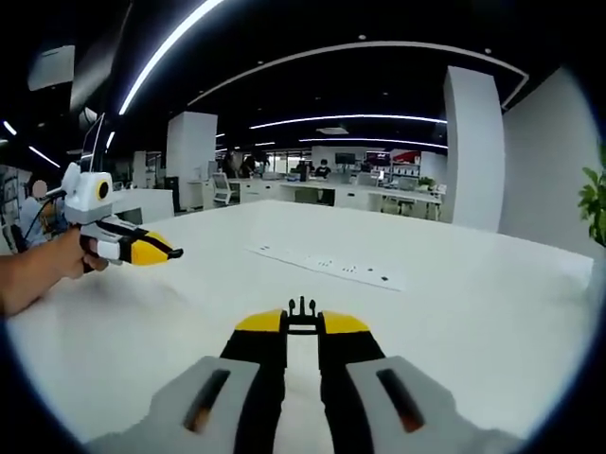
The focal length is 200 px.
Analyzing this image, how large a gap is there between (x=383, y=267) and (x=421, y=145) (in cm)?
548.5

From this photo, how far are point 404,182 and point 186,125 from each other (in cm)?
518.4

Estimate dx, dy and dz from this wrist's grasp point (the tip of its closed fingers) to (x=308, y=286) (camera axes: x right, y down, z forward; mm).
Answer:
(-4, 26, 139)

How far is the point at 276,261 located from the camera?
0.34 meters

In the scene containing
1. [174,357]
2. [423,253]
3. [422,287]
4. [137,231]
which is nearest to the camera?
[174,357]

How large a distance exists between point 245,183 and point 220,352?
3.16 meters

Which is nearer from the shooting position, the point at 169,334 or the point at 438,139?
the point at 169,334

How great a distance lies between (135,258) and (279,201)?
851mm

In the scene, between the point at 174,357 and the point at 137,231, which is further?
the point at 137,231

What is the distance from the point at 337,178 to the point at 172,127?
4463mm

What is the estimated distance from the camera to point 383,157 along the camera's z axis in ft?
14.85

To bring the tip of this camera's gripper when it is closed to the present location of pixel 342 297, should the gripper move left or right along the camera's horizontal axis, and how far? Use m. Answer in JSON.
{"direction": "right", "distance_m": 0.039}

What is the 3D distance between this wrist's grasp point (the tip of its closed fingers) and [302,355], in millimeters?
63

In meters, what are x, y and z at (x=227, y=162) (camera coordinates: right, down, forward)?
(-1.905, -1.649, 4.673)

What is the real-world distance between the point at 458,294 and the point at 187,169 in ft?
16.77

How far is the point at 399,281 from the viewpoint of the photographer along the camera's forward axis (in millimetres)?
273

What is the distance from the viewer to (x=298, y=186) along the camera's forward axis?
2.84 metres

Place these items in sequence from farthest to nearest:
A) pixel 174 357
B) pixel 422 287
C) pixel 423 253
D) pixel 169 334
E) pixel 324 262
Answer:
1. pixel 423 253
2. pixel 324 262
3. pixel 422 287
4. pixel 169 334
5. pixel 174 357

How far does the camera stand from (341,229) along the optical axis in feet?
1.78

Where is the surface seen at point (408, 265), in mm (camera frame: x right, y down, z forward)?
(194, 70, 325)

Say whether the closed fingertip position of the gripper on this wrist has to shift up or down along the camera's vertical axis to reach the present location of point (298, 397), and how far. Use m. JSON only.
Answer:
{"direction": "down", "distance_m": 0.069}

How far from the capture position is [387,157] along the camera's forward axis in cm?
449.9

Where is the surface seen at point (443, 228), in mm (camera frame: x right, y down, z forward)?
(505, 6, 589)

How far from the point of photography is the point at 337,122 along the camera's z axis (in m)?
4.66

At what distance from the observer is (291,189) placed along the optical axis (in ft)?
10.05

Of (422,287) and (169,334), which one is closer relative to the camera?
(169,334)

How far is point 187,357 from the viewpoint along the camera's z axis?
12.8cm
